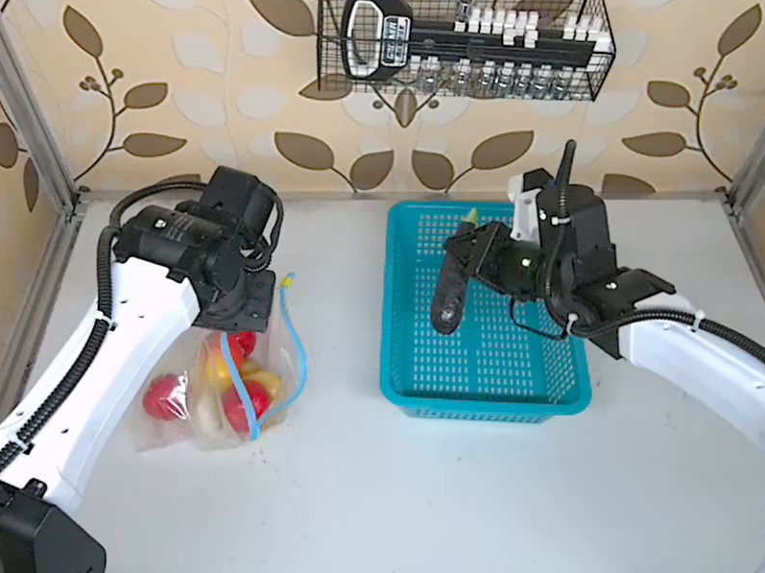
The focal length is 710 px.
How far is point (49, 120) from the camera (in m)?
1.151
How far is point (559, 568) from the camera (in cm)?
83.9
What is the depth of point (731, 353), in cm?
55.2
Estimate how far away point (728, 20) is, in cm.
101.2
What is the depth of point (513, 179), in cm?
82.8
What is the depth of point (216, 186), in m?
0.621
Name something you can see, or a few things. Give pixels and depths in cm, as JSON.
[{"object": "back black wire basket", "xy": [453, 13], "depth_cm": 81.2}, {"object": "black tool in basket", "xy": [377, 24], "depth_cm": 83.5}]
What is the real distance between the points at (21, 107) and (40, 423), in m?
0.819
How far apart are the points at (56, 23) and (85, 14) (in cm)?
4.8
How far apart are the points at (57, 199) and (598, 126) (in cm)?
93.0
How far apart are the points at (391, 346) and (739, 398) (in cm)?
45.8
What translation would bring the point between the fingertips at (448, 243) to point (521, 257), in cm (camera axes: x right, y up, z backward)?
6.3, -2.0, 11.9
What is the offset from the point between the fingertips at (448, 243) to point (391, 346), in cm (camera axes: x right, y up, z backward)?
-7.0, -13.3, -3.2
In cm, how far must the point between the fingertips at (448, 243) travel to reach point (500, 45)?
24.3
